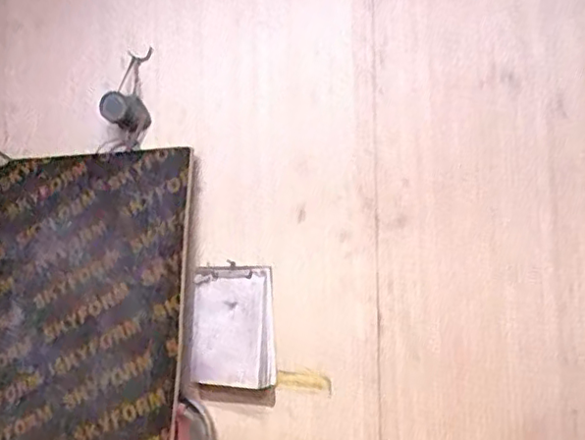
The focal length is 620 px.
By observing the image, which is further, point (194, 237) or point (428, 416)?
point (194, 237)

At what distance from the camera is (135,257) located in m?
1.699

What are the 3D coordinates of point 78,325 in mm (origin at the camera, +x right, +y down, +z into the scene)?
(-593, 292, 1725)

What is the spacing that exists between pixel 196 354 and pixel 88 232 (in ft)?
1.512

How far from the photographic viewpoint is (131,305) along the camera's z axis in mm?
1675

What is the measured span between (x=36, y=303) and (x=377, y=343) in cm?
99.3

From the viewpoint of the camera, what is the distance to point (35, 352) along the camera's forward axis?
176.4 centimetres

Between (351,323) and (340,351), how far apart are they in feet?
0.263

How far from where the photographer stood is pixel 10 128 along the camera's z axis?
204.5cm

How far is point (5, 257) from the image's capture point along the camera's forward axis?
1.907 m

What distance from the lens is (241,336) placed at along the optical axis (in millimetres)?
1646

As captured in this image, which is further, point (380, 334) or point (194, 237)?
point (194, 237)

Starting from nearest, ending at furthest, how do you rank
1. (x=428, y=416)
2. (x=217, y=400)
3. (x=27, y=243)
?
(x=428, y=416) < (x=217, y=400) < (x=27, y=243)

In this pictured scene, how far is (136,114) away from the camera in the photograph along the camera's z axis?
181.3 centimetres

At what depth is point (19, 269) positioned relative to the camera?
6.145ft

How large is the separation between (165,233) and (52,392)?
555 millimetres

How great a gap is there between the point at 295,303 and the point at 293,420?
0.307 m

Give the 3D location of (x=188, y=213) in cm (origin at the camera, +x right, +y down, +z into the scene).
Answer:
(-28.5, -1.8, 172.1)

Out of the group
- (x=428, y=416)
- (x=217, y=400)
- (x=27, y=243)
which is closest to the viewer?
(x=428, y=416)

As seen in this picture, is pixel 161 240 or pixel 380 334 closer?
pixel 380 334

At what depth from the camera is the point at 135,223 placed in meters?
1.725

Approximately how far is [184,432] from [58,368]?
421mm

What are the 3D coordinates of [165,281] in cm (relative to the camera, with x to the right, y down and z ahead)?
(-34.0, 16.4, 166.8)
